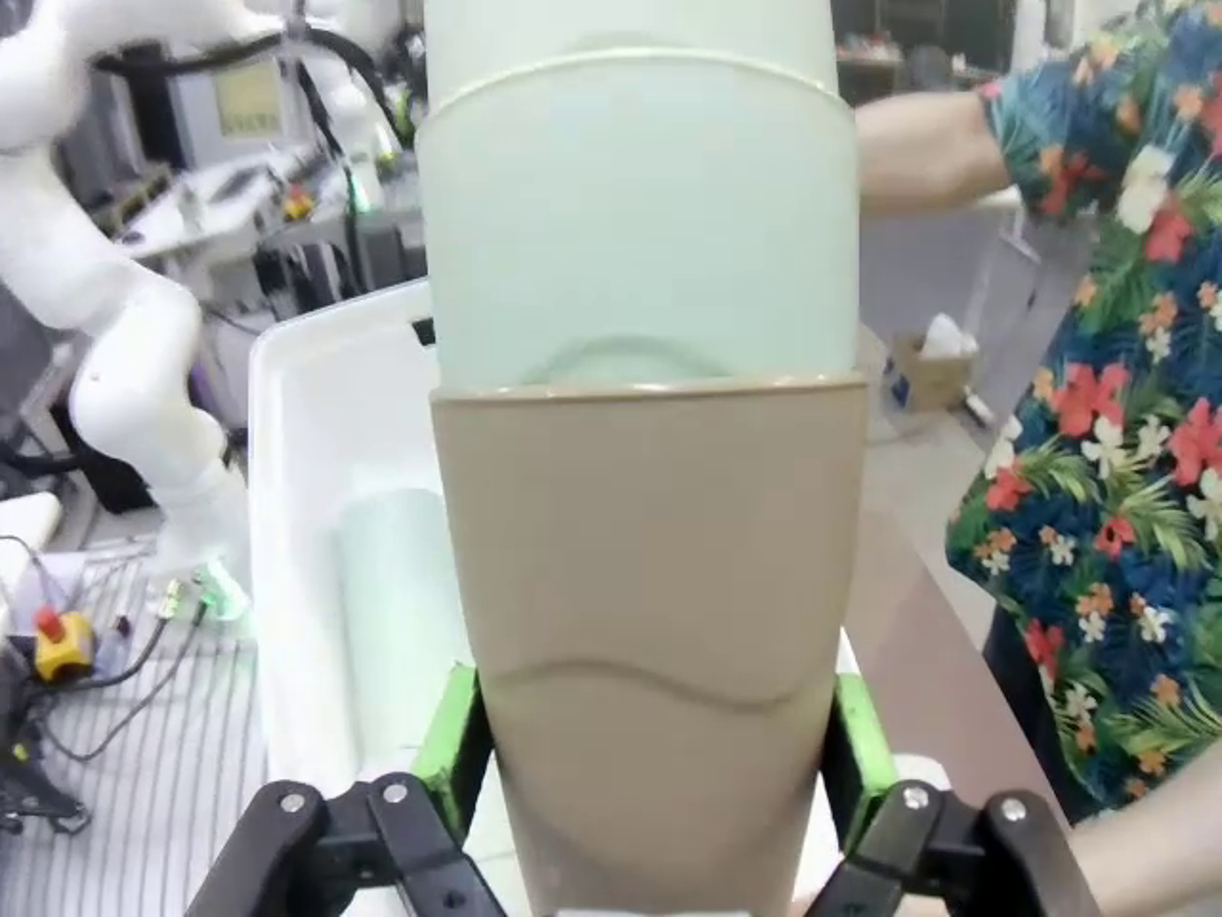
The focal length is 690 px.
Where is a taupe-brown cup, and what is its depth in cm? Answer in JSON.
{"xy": [655, 535], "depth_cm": 9.0}
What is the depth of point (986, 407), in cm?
213.5
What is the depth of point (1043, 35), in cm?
433.2
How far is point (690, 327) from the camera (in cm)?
8.5
